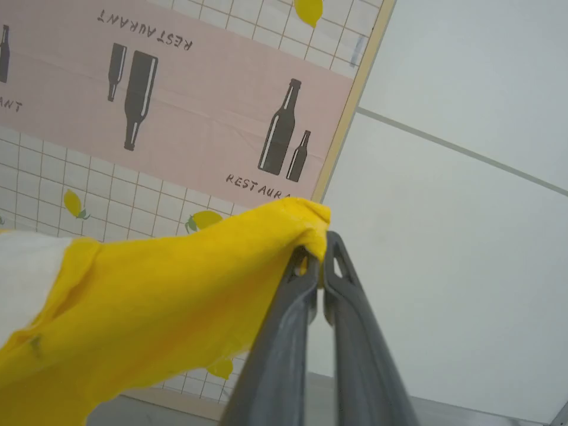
what is distance of the surface at (209, 220) to the camera
I need it in millimetres. Return JSON.
Answer:
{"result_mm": 639}
In the actual world, the surface at (414, 260) is how far from the surface at (555, 164)? I need it in millimetres. Return JSON.
Answer:
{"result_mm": 457}
Give a pixel on a patterned sheet, and its distance along the optical axis in millimetres. Return JSON.
Answer:
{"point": [49, 118], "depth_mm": 600}
